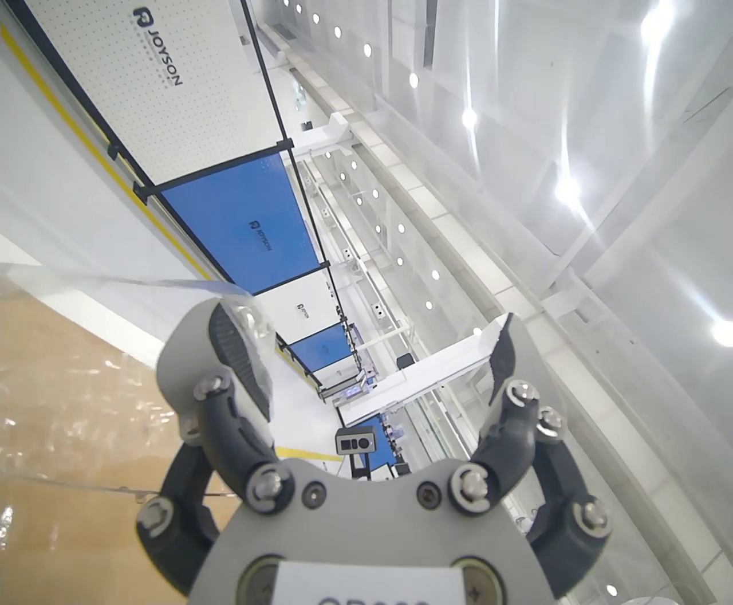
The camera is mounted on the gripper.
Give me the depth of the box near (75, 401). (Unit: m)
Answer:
0.171m
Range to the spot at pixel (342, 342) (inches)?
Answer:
182.0in
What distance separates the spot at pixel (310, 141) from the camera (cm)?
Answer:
681.4cm
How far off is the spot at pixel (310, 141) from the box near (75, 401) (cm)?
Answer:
796.0cm
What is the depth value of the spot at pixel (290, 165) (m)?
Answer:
2.280m
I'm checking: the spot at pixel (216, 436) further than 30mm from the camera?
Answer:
yes
